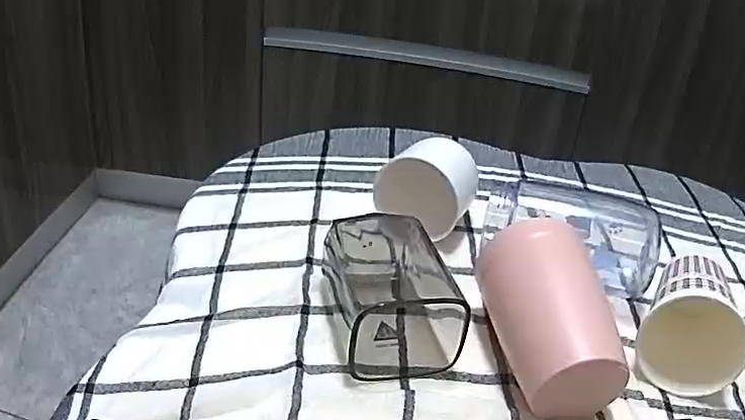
Counting objects from the left edge of the photo, would the white cup near (428, 185) be counted before the pink cup near (546, 304)?
Answer:
Yes
From the camera's view, which side of the white cup near (428, 185) should you push, left or right, to slide it toward the pink cup near (546, 304)?
Answer:
Left
Which of the white cup near (428, 185) or the pink cup near (546, 304) sits with a smaller gap to the image's lower border?
Answer:
The pink cup
